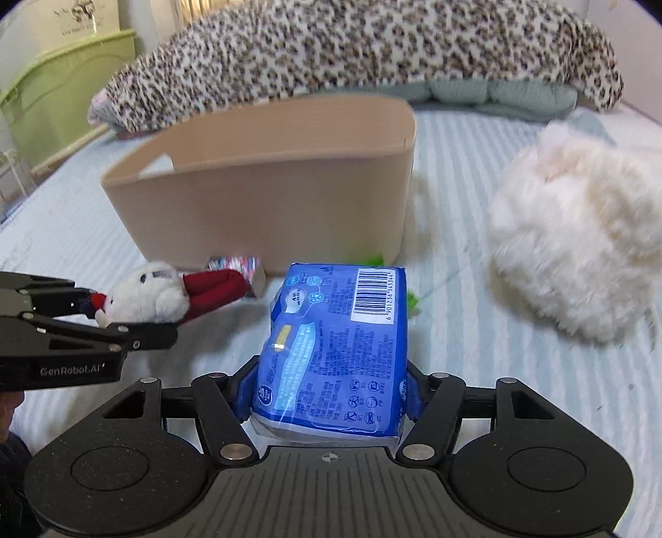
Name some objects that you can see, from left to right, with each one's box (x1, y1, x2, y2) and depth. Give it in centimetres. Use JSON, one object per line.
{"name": "beige storage box", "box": [102, 95, 416, 274], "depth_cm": 18.7}
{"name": "small colorful box", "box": [207, 256, 266, 298], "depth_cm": 24.6}
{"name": "grey-green cushion", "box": [314, 79, 578, 122], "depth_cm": 47.9}

